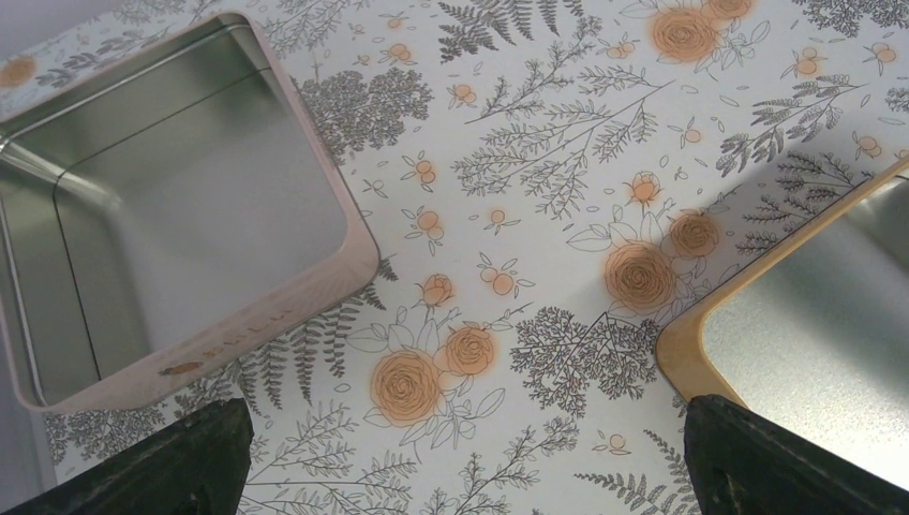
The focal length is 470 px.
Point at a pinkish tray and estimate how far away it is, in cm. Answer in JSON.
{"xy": [322, 290], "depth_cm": 25.2}
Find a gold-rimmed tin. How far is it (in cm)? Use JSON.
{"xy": [687, 333], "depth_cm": 20.6}
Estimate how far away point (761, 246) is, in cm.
26.2
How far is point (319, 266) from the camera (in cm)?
22.8
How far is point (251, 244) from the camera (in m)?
0.300
